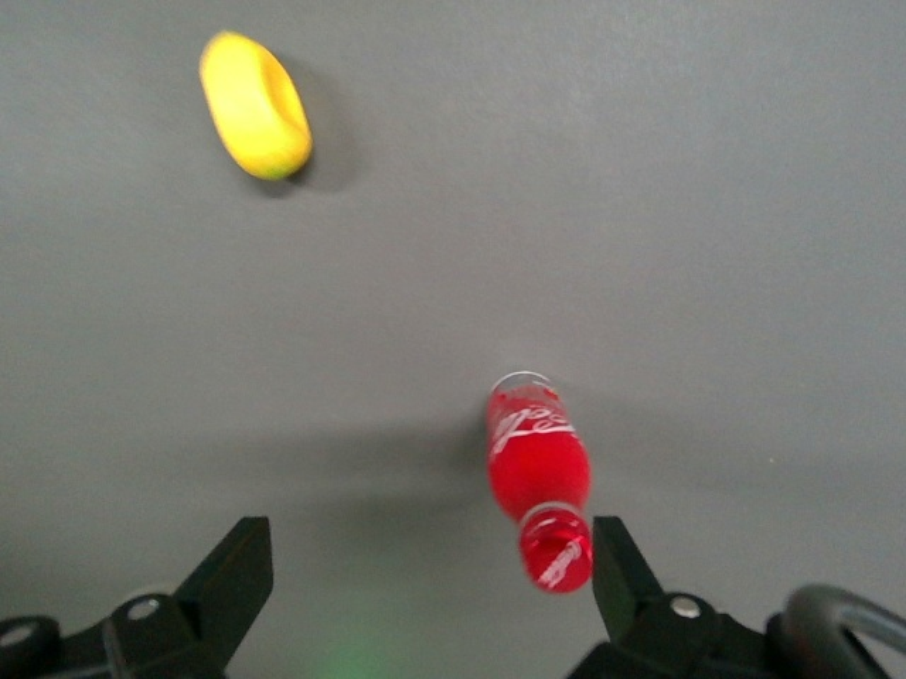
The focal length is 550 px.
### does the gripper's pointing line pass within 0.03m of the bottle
No.

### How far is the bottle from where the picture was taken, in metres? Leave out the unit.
0.233

